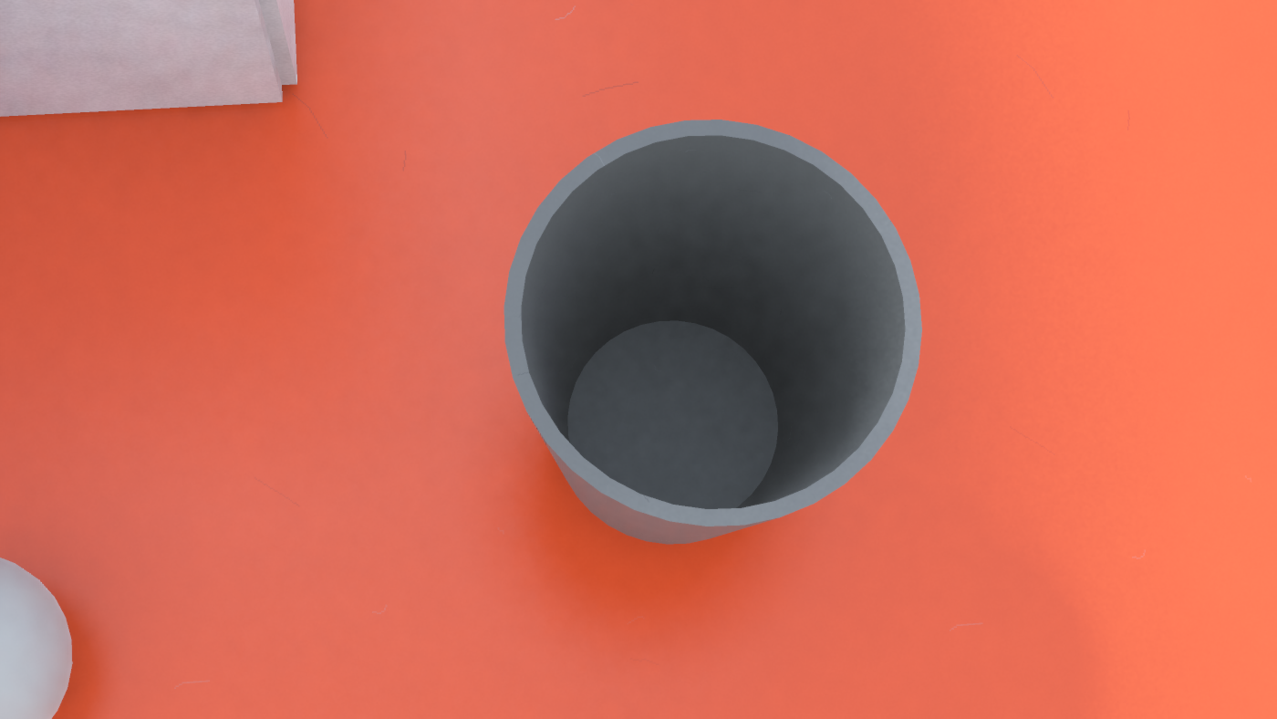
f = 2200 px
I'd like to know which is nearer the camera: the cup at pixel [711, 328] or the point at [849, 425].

Between the cup at pixel [711, 328] and the point at [849, 425], the one that comes first in depth is the point at [849, 425].

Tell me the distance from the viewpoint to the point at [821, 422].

The range from the camera to the point at [821, 422] is 43.8 cm.

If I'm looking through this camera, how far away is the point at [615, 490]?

Measured from the camera, the point at [615, 490] is 37.9 cm away.

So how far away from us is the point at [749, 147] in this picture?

The distance between the camera and the point at [749, 147] comes out to 39.8 cm.

